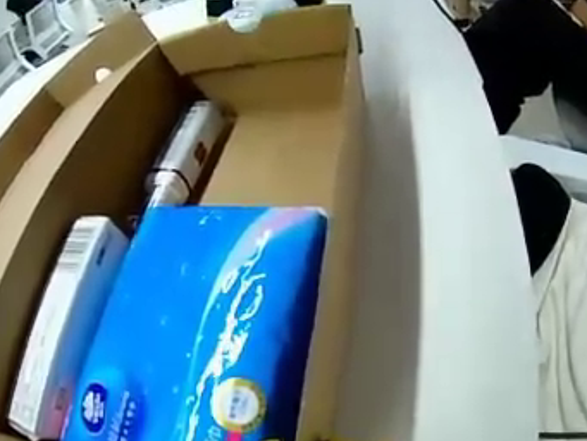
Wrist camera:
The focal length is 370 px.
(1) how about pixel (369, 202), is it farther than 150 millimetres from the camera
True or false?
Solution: true
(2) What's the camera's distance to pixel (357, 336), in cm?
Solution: 18.0
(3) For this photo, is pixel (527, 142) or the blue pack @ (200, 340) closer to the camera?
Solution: blue pack @ (200, 340)
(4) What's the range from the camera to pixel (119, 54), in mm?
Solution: 267
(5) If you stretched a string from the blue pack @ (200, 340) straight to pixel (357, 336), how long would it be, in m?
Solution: 0.086
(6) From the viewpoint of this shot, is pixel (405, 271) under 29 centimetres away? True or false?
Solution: true
